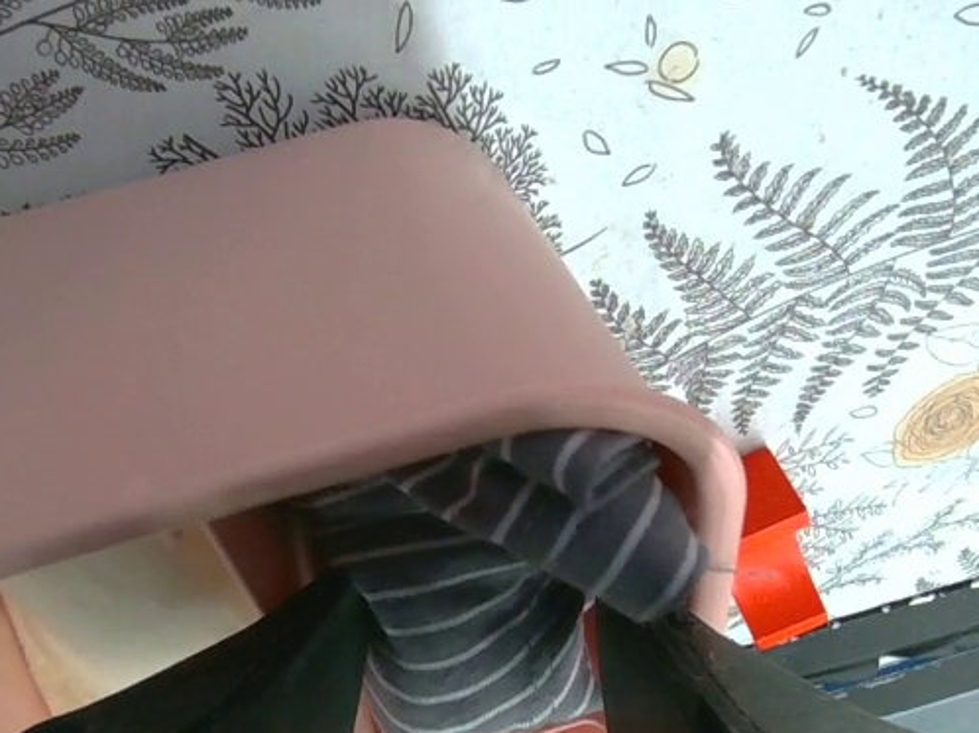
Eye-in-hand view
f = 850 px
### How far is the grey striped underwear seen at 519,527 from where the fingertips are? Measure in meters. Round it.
About 0.05 m

